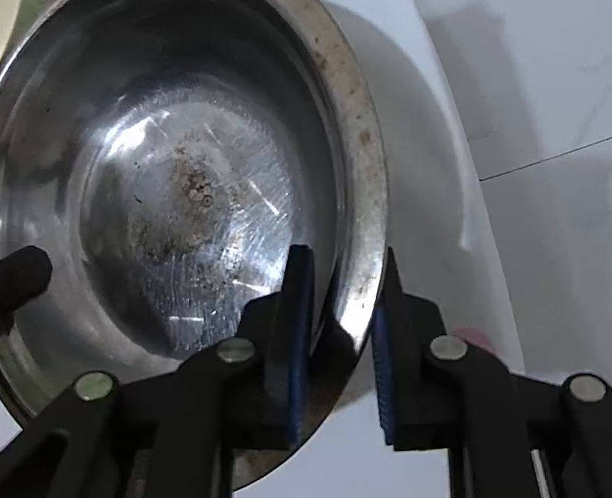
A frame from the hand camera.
Prompt: Need to know the nearer one: pixel (33,262) or pixel (332,60).
Response: pixel (332,60)

Prompt: pixel (43,389) further than 10 centimeters from cam
Write 1 for yes and 0 for no.
Response: 1

Prompt: Less than 130 centimeters between the lens and pixel (542,223)? Write 1 for yes and 0 for no.
Response: 1

